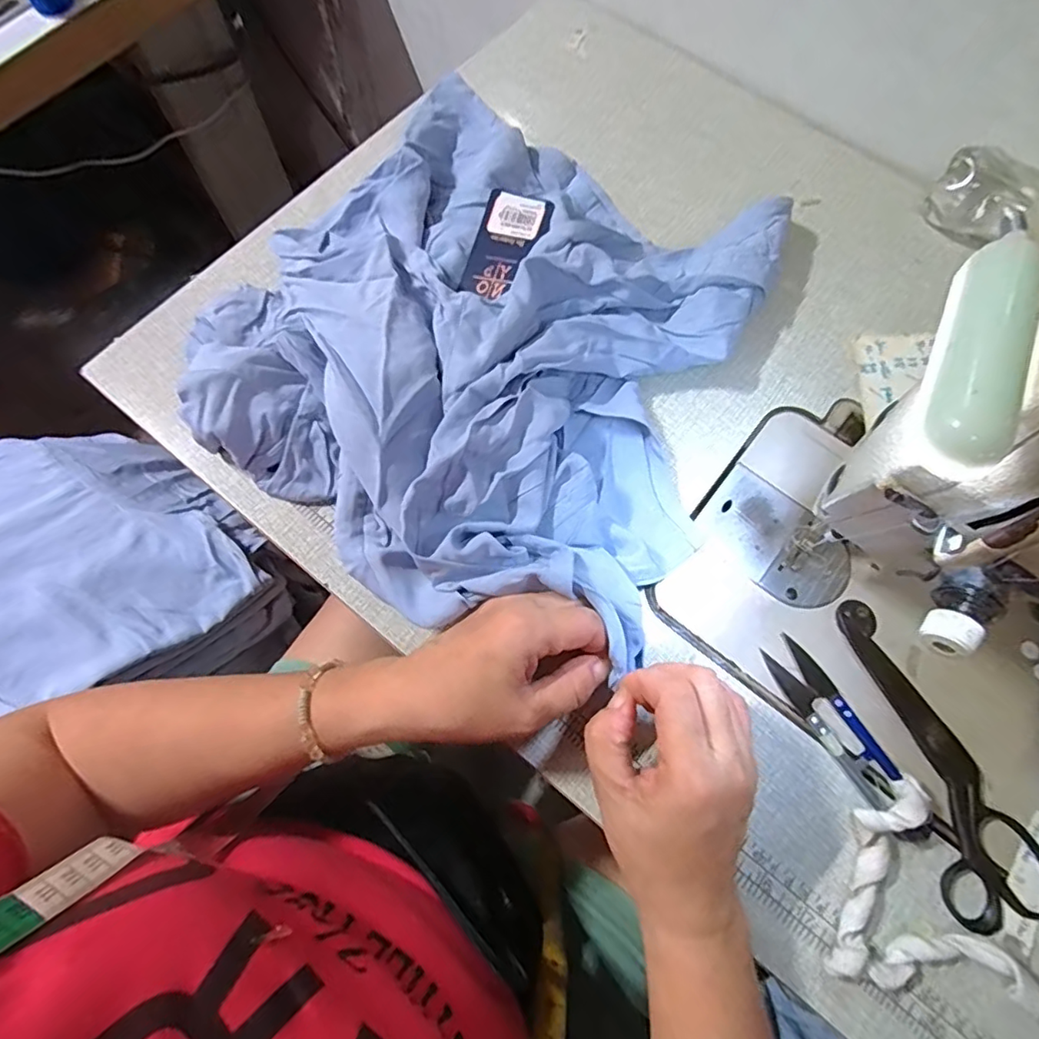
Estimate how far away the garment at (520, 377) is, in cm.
37.6
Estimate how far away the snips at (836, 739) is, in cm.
32.3
